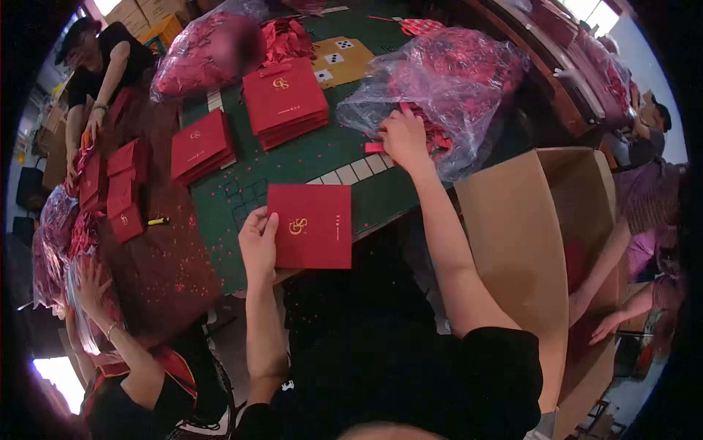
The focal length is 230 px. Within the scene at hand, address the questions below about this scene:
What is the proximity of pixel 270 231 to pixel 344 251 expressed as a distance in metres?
0.124

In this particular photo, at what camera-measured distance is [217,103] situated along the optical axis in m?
0.433

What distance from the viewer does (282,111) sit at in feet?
1.214

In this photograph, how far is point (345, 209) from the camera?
14.96 inches

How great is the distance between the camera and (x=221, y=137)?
0.361m

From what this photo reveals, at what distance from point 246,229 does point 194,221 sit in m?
0.166

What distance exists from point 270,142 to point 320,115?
4.43 inches

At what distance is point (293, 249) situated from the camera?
1.178 ft

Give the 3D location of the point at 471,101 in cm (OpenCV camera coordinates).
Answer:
(26.6, -26.5, 39.5)

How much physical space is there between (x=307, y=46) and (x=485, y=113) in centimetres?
43.8

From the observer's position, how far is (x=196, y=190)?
39.0 centimetres

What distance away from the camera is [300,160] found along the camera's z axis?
0.415 metres

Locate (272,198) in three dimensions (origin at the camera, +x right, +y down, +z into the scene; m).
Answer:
(-0.132, -0.037, 0.361)

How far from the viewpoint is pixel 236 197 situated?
15.38 inches

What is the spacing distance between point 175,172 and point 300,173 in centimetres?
27.0

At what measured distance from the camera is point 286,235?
361mm

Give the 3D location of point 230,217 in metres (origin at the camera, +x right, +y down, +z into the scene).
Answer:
(-0.227, -0.006, 0.379)

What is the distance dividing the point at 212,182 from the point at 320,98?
0.275 m
